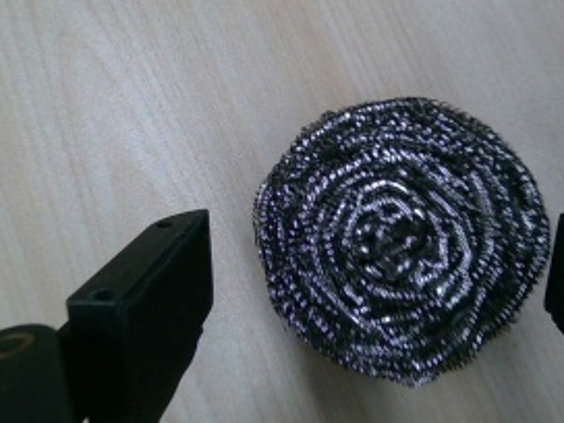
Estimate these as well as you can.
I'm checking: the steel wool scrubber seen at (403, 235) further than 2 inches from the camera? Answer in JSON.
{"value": true}
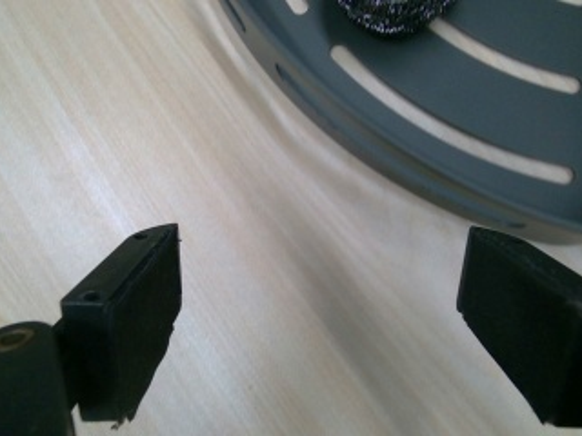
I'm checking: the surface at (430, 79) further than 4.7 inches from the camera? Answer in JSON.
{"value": true}
